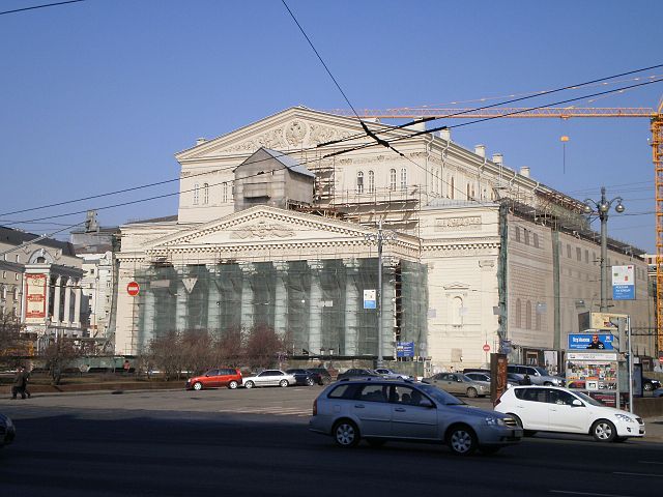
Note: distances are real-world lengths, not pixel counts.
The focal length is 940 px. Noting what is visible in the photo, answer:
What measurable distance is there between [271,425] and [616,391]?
41.1 ft

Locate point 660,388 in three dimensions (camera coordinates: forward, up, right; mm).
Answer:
(66812, -10023, 23485)

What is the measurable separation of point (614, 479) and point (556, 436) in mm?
13033

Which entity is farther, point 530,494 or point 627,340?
point 627,340

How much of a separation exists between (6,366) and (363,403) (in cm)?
5178

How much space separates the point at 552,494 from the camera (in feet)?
50.4

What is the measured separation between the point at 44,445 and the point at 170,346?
49.4m

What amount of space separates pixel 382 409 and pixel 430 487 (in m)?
6.44

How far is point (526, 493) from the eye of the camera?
15.5m

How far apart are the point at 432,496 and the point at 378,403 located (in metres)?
7.61

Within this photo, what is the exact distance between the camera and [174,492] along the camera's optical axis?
14836mm

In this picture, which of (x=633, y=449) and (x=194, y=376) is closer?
(x=633, y=449)

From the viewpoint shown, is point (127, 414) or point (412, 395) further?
point (127, 414)

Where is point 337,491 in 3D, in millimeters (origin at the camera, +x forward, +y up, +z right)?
(15297, -3971, 93)

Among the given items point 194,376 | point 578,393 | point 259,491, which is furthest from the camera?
point 194,376

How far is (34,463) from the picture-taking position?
61.4 feet

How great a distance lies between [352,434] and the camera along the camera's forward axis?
22.8 meters

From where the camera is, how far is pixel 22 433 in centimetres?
2655

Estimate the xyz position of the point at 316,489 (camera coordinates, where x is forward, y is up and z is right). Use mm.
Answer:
(15523, -3996, -249)

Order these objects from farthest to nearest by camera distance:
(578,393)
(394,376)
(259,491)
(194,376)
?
(194,376), (394,376), (578,393), (259,491)

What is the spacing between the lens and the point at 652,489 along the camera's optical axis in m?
16.5

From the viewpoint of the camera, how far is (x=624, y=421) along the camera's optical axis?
27938 mm

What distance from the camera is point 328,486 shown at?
1590cm
